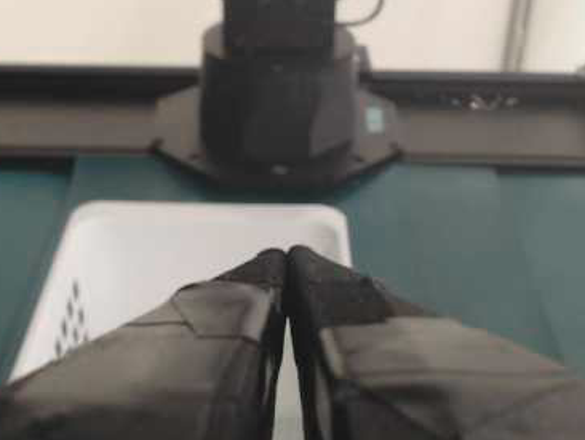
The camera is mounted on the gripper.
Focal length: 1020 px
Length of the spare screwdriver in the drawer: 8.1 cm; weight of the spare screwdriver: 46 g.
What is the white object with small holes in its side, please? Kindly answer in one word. Basket
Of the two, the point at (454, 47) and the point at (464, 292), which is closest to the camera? point at (464, 292)
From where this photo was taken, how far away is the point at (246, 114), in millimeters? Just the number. 730
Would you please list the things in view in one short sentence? A white basket with holes, a black robot base, dark gripper fingers and a teal surface are in view.
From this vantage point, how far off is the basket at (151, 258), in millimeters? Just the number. 522
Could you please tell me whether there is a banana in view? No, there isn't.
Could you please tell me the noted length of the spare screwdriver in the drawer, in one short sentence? The spare screwdriver's noted length is 8.1 cm.
